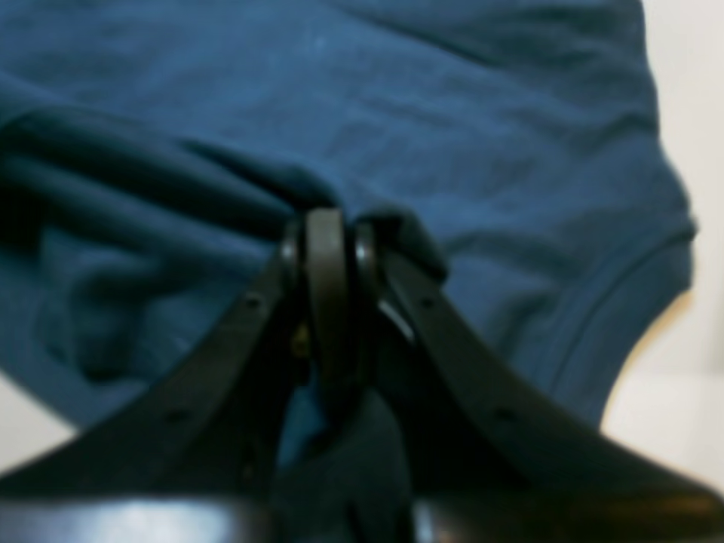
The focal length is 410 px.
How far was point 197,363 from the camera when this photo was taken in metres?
0.07

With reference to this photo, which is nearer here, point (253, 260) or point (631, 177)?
point (253, 260)

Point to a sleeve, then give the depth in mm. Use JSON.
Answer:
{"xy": [630, 248], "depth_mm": 185}

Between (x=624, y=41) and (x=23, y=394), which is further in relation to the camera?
(x=624, y=41)

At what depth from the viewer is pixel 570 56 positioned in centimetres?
20.9

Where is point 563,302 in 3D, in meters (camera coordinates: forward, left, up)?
(0.174, -0.083, -0.013)

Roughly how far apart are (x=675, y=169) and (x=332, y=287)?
0.20m

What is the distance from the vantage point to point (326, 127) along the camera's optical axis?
0.619 ft

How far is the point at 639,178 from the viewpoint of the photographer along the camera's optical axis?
201mm

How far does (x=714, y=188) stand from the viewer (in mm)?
204

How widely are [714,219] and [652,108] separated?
62 millimetres

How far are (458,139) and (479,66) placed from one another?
0.05 m

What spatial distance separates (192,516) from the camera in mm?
35

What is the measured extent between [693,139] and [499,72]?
10.3 cm

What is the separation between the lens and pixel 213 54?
0.20 metres

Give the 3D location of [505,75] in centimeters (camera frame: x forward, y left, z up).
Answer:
(21.3, -7.3, 10.0)

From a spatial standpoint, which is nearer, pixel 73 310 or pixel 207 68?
pixel 73 310

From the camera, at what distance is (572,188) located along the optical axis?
0.645 ft
